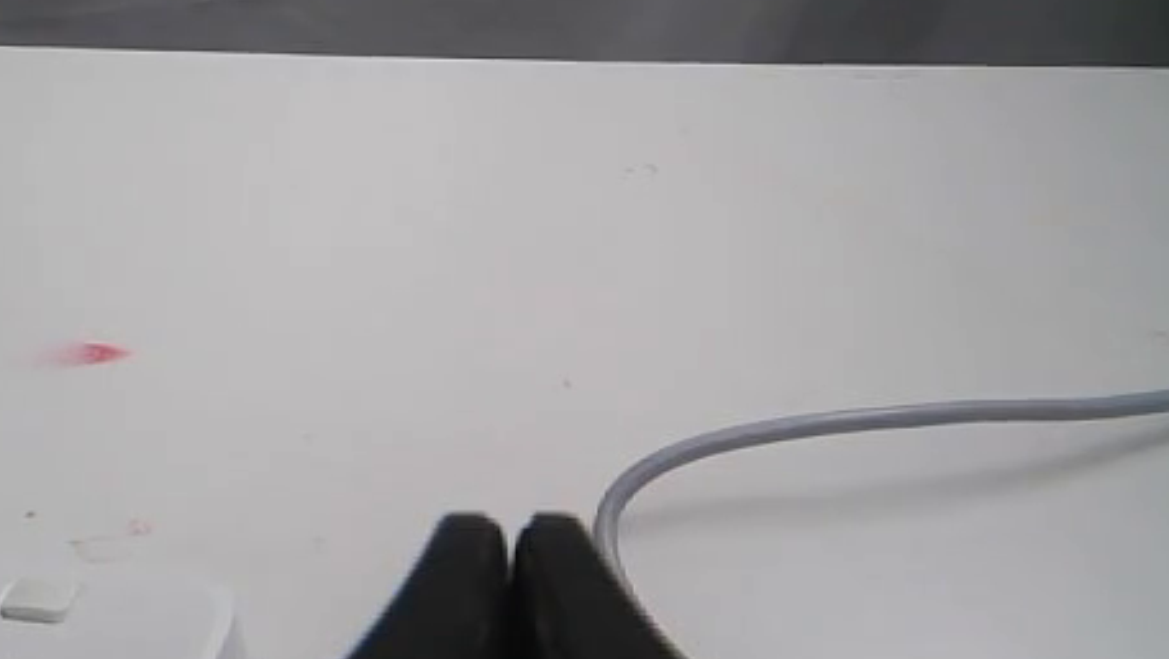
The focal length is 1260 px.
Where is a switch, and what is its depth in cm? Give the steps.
Position in the image: (29, 598)
Edges: (1, 600), (73, 600)
Size in the image = 73 - 1 = 72 px
Actual size: about 1.8 cm
Depth = focal length * actual size / size in the image = 1260 * 1.8 / 72 = 31.5 cm
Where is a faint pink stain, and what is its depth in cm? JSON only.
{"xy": [75, 355], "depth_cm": 46.6}
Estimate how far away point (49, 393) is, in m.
0.446
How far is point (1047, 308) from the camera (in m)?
0.483
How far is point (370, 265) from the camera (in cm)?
51.6
